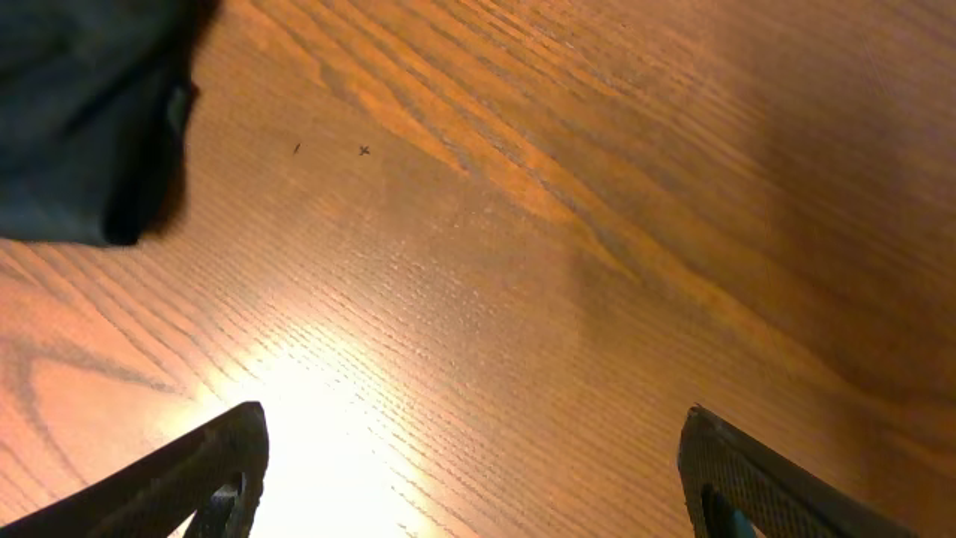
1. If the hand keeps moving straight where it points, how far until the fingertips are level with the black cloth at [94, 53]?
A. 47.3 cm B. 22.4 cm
B
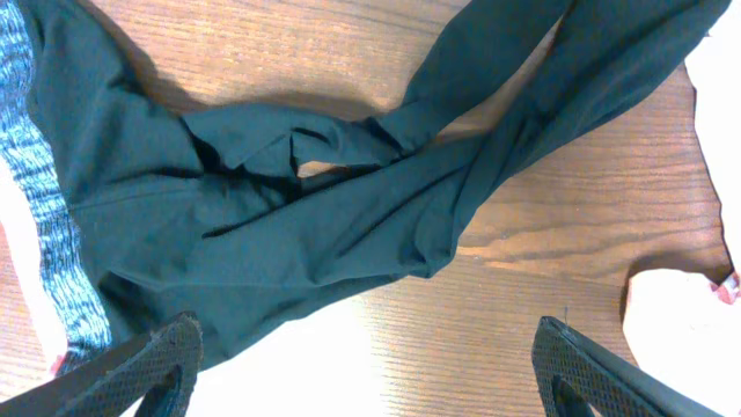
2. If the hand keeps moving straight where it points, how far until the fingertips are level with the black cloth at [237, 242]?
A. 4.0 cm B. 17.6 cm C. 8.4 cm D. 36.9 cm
B
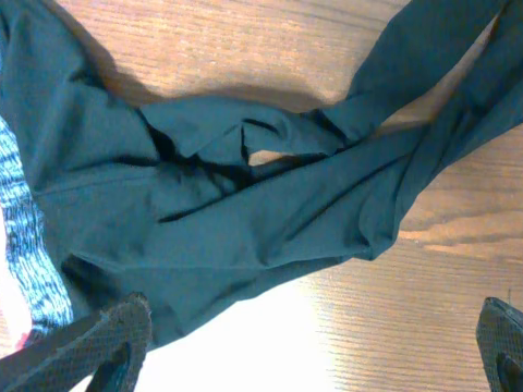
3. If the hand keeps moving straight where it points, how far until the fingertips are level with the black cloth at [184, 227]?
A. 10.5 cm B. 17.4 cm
B
